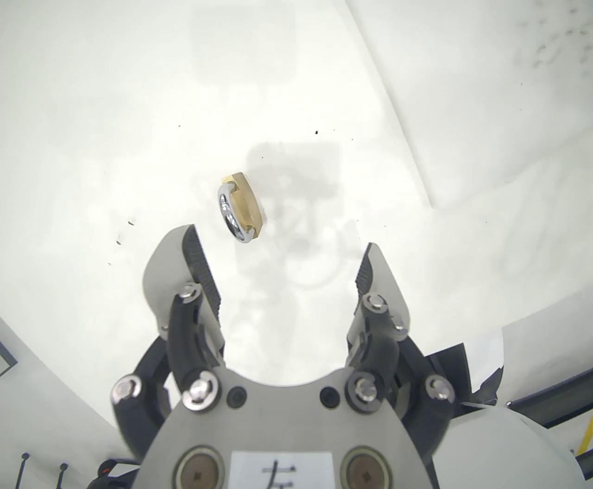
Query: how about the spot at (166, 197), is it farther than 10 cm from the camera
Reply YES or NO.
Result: YES
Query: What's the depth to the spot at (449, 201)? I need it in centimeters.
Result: 17.4 cm
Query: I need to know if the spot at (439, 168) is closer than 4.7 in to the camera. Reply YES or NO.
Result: NO
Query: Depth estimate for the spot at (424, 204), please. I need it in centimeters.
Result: 17.5 cm
